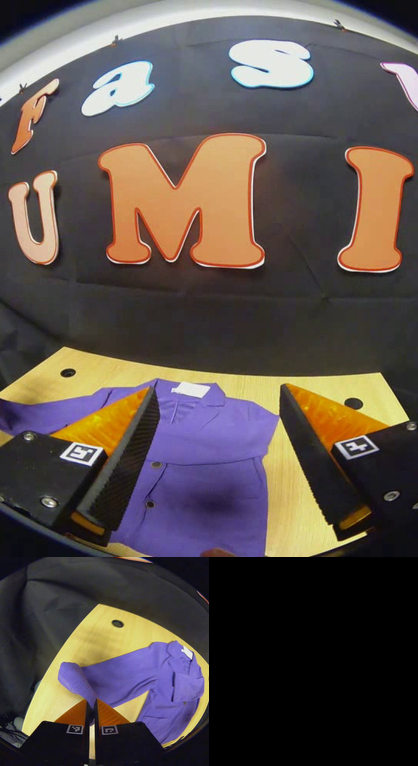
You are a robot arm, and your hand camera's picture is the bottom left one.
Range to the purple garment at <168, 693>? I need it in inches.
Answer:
From the lens, the purple garment at <168, 693> is about 9.4 in away.
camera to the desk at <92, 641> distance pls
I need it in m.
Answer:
Seen from the camera, the desk at <92, 641> lies at a depth of 0.283 m.
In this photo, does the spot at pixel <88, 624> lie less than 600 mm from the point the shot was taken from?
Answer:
Yes.
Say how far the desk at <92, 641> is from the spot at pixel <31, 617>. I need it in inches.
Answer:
A straight line from the desk at <92, 641> to the spot at pixel <31, 617> would be 19.9 in long.
